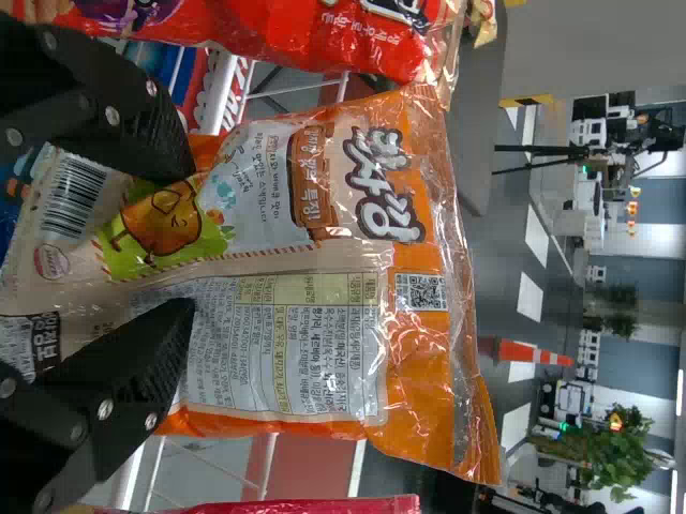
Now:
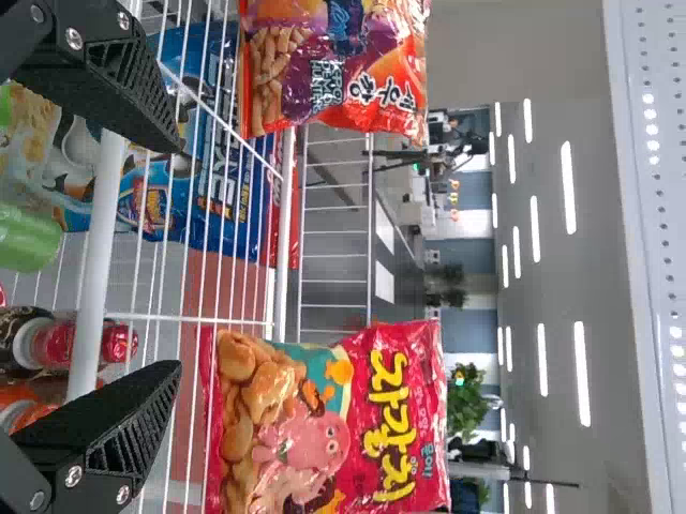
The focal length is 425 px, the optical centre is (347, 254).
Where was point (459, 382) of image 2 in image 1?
[614, 427]
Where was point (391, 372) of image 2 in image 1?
out of view
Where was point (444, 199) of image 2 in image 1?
[619, 209]
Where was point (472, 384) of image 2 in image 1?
[632, 433]
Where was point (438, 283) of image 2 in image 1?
[601, 305]
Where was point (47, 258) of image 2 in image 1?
out of view
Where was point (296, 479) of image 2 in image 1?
out of view
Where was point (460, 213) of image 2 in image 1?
[639, 226]
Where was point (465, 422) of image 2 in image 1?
[619, 477]
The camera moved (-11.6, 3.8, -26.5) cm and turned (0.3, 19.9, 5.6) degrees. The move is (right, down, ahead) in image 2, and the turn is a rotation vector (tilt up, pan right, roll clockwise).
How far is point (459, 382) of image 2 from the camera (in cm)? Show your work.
Same point in image 1: (614, 427)
Lens distortion: small
With the camera's turn undone = (614, 427) rotated by (-0.3, -19.9, -5.6) degrees = (452, 389)
Disparity in x = 452 - 459 = -7 px, too small to triangulate
Depth by eye ≈ 707.7 cm
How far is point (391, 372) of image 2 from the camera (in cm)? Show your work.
Same point in image 1: out of view, so can't triangulate
Depth by eye ≈ 38.5 cm
